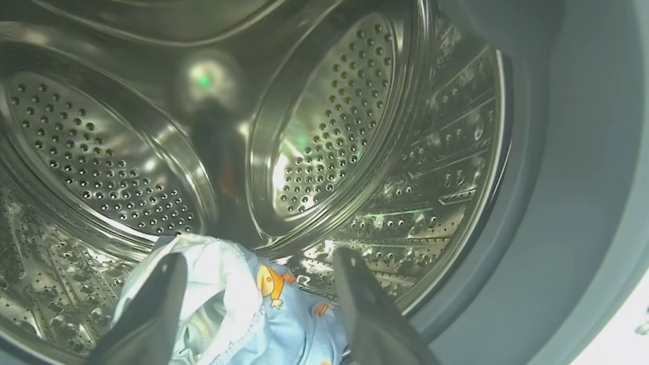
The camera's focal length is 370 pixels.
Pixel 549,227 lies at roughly 16 cm from the camera.
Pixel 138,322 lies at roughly 7 cm from the camera.
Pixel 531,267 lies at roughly 17 cm from the camera.
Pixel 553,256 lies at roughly 16 cm from the camera.
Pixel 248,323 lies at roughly 18 cm from the camera.
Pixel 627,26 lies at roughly 11 cm from the camera.
